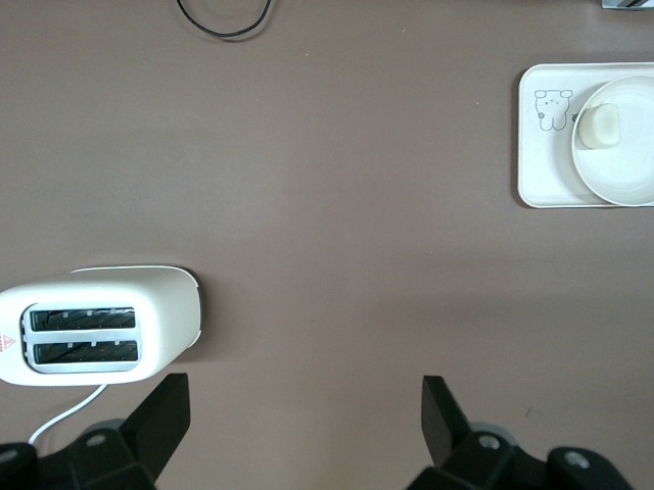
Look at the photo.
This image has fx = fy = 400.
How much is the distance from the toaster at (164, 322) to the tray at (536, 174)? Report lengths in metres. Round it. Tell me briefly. The estimated distance from the tray at (536, 174) to the toaster at (164, 322) is 0.60m.
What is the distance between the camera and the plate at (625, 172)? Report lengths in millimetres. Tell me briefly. The distance from the camera to the plate at (625, 172) is 630mm.
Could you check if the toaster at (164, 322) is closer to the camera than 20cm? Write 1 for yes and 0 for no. 0
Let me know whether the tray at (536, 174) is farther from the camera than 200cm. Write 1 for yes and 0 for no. 0
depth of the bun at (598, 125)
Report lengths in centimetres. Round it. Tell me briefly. In this image, the depth of the bun at (598, 125) is roughly 58cm.
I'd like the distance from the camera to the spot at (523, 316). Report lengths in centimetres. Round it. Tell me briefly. Along the camera's viewing axis, the spot at (523, 316) is 65cm out.
